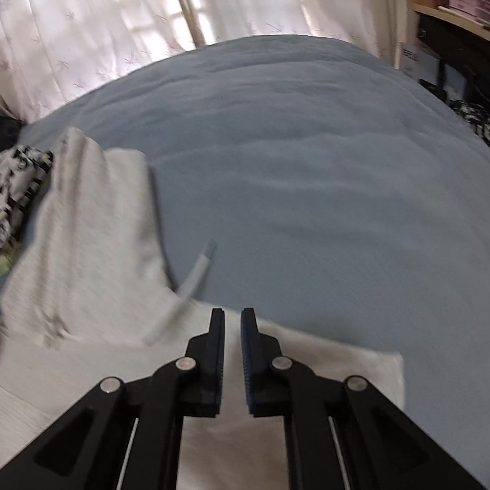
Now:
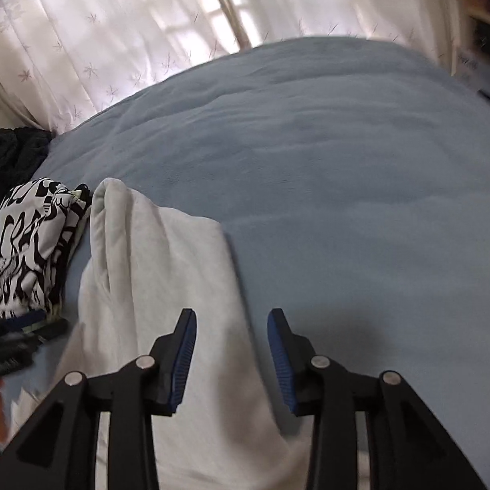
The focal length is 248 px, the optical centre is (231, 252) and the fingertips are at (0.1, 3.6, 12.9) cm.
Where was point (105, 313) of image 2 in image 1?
[55, 228]
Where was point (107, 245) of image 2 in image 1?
[64, 170]
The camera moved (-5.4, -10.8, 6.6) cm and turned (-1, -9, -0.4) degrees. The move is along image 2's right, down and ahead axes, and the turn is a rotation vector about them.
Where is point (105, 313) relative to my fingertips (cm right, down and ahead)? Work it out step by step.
In image 1: (55, 228)
Lens distortion: too large to triangulate
Depth by eye: about 24.2 cm
Right of the camera: about -14.0 cm
Down from the camera: about 6.8 cm
Offset = (right, down, depth) - fingertips = (-14.0, 6.8, 24.2) - (0.1, 3.6, 12.9) = (-14.1, 3.2, 11.3) cm
Between the fingers? no
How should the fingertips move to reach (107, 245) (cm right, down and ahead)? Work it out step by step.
In image 1: (64, 170)
Lens distortion: too large to triangulate
Depth by eye: about 22.0 cm
Right of the camera: about -12.1 cm
Down from the camera: about -0.6 cm
Offset = (right, down, depth) - fingertips = (-12.1, -0.6, 22.0) - (0.1, 3.6, 12.9) = (-12.2, -4.2, 9.1) cm
Between the fingers? no
